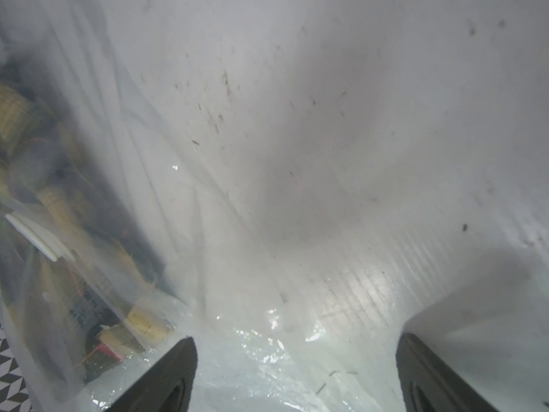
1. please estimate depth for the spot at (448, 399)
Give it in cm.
That's 6.1 centimetres.
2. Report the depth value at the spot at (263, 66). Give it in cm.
I'd estimate 9.2 centimetres.
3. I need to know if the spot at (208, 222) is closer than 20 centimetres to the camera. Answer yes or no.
yes
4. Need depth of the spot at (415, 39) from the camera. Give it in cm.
About 6.8 centimetres.
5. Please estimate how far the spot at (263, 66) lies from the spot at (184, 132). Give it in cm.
approx 5.4 centimetres
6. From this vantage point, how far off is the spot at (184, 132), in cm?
Roughly 12.1 centimetres from the viewpoint.
